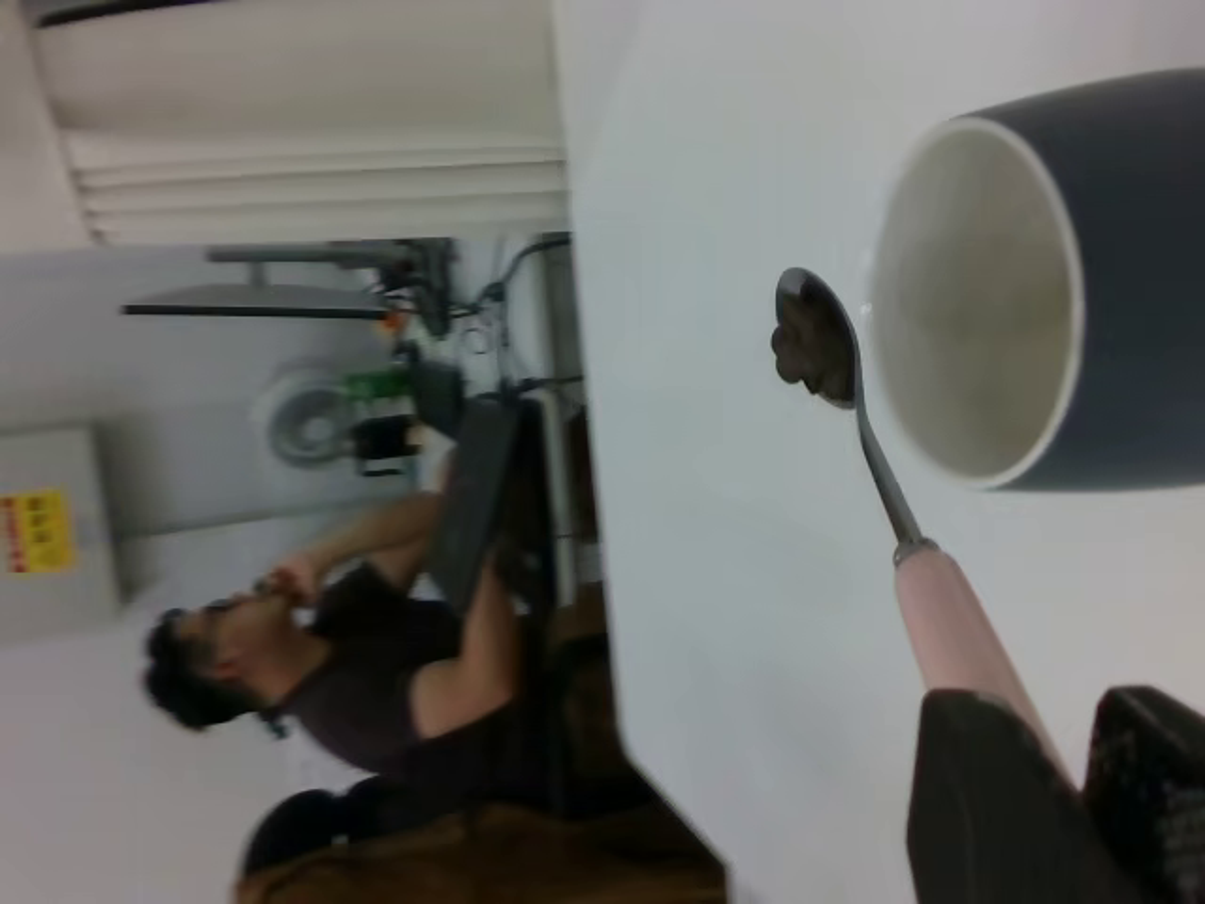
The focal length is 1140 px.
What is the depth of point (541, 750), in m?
1.975
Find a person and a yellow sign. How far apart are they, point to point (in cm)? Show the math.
Person: pixel (360, 680), depth ≈ 194.6 cm
Yellow sign: pixel (38, 533), depth ≈ 282.5 cm
Offset in the image plane ≈ 98.0 cm
Depth offset = 282.5 − 194.6 = 87.9 cm
Distance = √(offset in the image plane² + depth offset²) = √(98.0² + 87.9²) = 131.6 cm
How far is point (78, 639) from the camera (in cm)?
288.8
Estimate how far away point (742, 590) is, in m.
0.618
